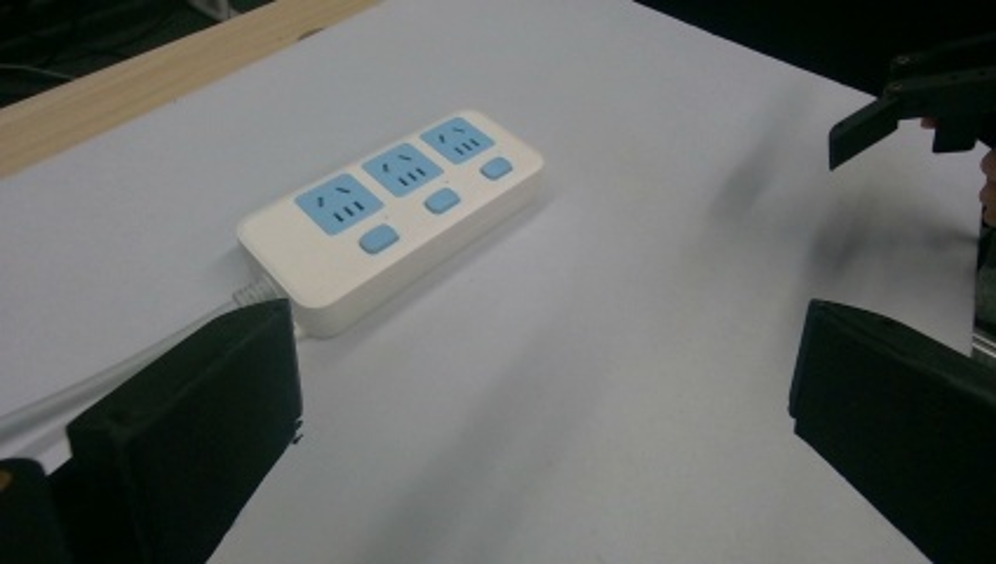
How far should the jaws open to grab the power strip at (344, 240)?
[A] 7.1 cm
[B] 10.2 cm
[A] 7.1 cm
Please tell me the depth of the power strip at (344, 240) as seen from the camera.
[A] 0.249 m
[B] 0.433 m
[A] 0.249 m
